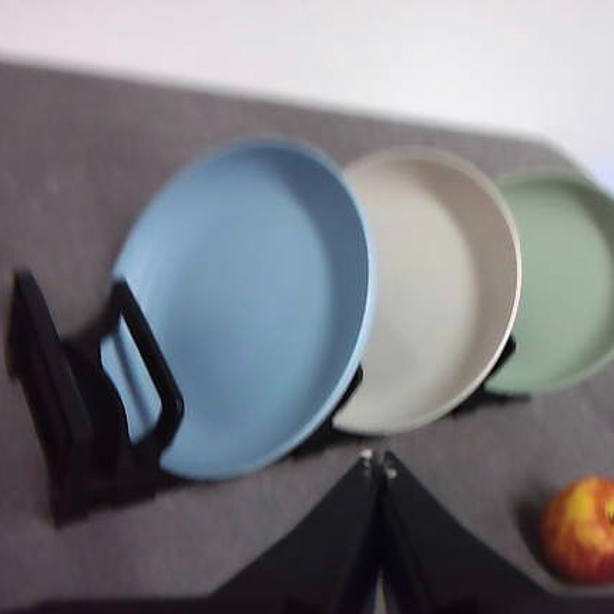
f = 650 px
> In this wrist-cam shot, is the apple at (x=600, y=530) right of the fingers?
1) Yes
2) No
1
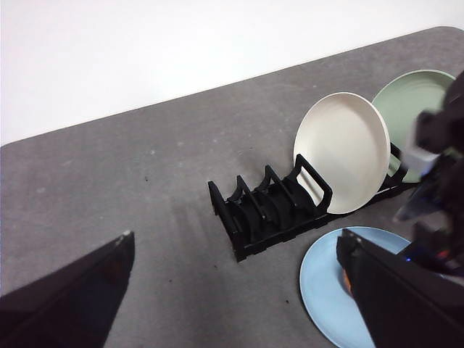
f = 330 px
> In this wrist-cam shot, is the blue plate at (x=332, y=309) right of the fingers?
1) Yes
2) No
1
